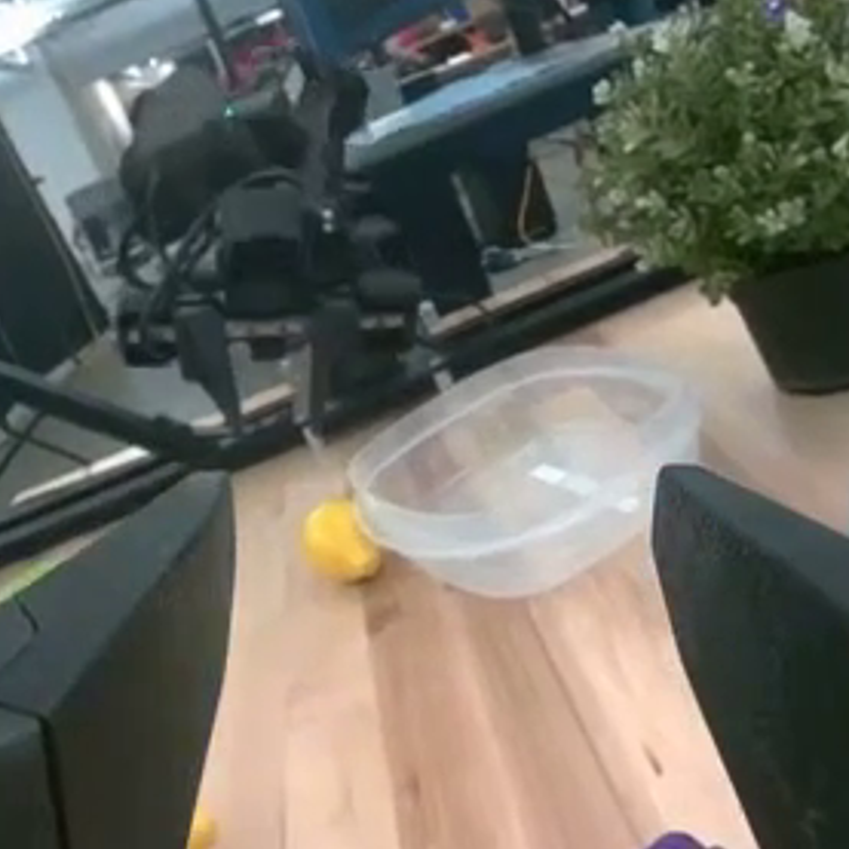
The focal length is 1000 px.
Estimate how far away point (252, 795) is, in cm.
40.6
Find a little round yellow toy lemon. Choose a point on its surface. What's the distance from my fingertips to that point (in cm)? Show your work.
Where the fingertips would meet: pixel (451, 503), depth ≈ 10.9 cm
Little round yellow toy lemon: pixel (338, 547), depth ≈ 52.4 cm
Forward = object depth − fingertip depth = 52.4 − 10.9 = 41.5 cm
Right of the fingertips ≈ -1.9 cm
Down from the fingertips ≈ 9.3 cm
Straight-line distance = √(forward² + right² + down²) = √(41.5² + (-1.9)² + 9.3²) = 42.6 cm
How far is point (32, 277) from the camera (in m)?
4.26
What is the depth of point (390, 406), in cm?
75.5
